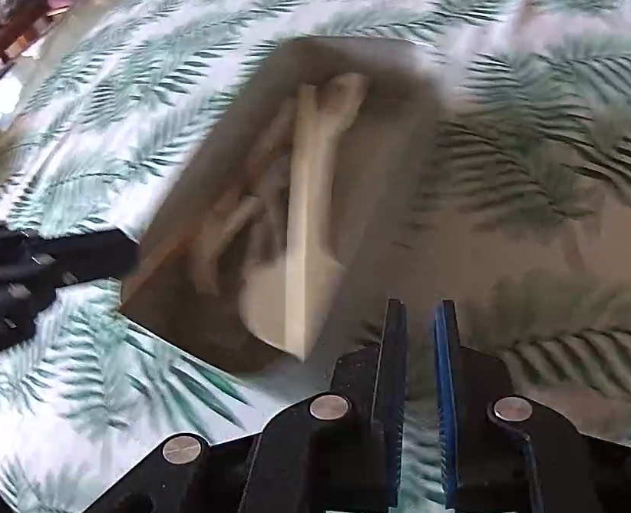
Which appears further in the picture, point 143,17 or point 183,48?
point 143,17

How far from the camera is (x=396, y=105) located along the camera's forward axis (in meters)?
0.296

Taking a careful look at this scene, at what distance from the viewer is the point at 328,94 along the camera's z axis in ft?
1.017

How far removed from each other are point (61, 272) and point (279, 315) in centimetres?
10.3

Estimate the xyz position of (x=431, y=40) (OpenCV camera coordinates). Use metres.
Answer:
(0.085, -0.166, 0.328)

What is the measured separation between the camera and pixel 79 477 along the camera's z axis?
253 millimetres

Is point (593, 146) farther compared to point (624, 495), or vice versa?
point (593, 146)

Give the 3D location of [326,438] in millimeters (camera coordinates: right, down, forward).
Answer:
(1, 31, 77)

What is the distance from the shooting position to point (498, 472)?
0.069 metres

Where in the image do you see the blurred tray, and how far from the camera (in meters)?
(191, 204), 0.275 meters

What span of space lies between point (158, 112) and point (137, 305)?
0.228 meters

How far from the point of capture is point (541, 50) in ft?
0.936

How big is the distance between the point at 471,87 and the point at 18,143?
54.0 centimetres

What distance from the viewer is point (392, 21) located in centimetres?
35.6

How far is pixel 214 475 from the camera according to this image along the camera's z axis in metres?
0.076

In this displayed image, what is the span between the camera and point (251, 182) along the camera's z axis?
11.67 inches

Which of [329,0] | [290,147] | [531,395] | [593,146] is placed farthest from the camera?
[329,0]

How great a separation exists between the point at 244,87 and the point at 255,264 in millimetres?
111
